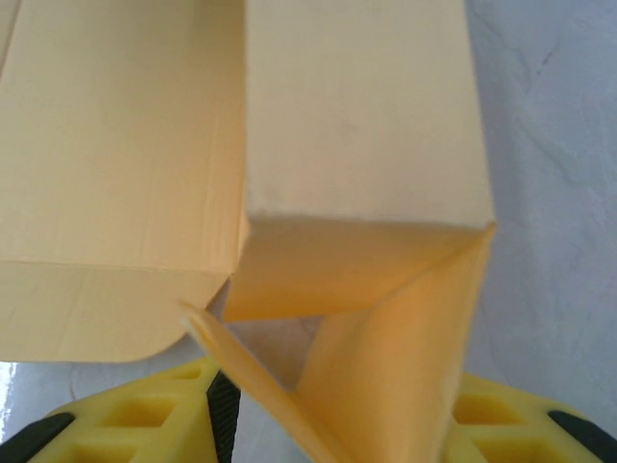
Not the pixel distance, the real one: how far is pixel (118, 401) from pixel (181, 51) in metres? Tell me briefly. The direct distance between pixel (118, 401) and pixel (181, 51) works out to 0.157 m.
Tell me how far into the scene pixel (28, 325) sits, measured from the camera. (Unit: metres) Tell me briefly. From the lens, pixel (28, 325) is about 0.139 m away.
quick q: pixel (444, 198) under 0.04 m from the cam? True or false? False.
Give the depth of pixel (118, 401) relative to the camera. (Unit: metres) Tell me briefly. The range from the camera to pixel (118, 401) is 0.068 m.
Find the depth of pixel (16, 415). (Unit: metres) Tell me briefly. The estimated depth of pixel (16, 415) from the camera is 0.132 m.
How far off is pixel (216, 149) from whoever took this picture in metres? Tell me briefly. The camera sees pixel (216, 149) at a depth of 0.163 m.
